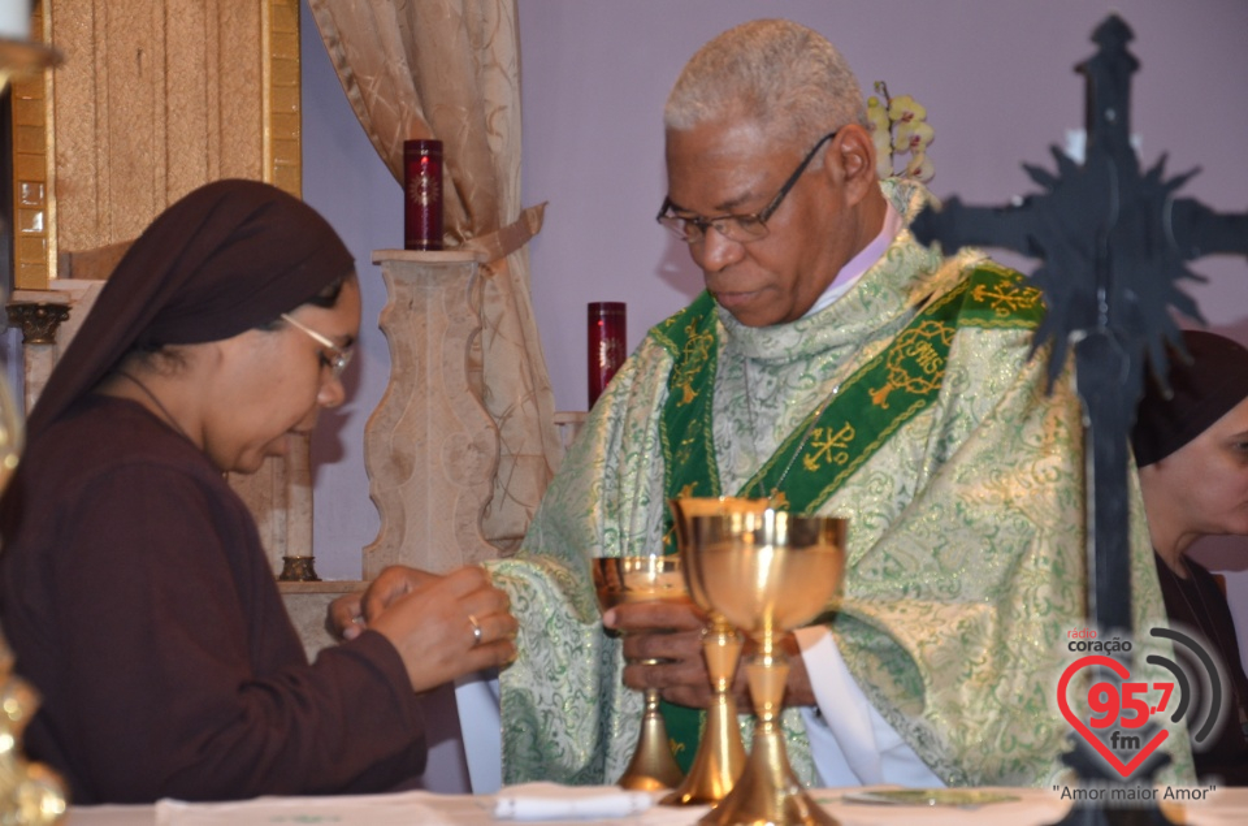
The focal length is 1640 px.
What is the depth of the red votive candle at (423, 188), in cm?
480.1
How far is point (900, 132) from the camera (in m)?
5.816
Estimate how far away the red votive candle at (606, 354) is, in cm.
491.0
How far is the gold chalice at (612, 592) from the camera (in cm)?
251.4
